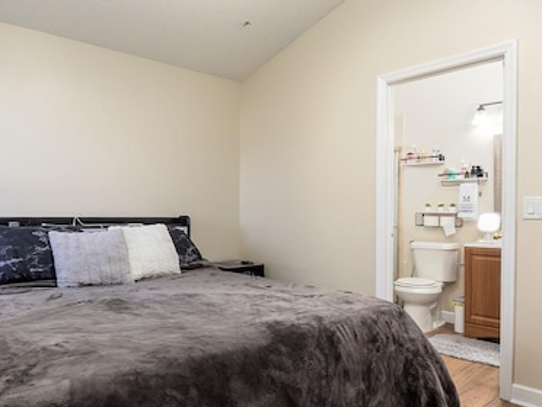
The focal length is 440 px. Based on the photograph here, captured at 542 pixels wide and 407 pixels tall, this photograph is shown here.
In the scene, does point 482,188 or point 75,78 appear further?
point 482,188

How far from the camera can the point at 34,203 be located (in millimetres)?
3073

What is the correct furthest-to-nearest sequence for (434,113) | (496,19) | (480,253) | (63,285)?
(434,113) → (480,253) → (496,19) → (63,285)

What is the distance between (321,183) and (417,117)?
5.81 ft

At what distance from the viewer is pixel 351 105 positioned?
11.9 feet

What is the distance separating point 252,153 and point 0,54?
2372 mm

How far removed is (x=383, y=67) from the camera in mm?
3423

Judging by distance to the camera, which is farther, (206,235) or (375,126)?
(206,235)

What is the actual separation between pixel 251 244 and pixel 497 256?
214cm

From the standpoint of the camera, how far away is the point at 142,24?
3323mm

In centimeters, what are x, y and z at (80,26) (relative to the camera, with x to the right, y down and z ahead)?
(-145, -134, 319)

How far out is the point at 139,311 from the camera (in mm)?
1904

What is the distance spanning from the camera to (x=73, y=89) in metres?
3.32

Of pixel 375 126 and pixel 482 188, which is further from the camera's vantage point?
pixel 482 188

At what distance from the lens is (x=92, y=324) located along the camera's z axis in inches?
64.6

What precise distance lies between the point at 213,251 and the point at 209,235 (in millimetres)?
174

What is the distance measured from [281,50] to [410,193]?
2088mm

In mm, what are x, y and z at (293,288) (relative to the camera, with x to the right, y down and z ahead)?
(115, 474, 2498)

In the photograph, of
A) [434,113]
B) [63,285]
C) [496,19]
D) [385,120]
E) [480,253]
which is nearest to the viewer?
[63,285]

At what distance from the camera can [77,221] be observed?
326cm

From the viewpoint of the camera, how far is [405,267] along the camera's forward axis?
4824mm

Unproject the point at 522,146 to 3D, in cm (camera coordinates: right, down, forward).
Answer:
(145, -33, 279)

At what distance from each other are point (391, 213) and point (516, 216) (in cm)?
82
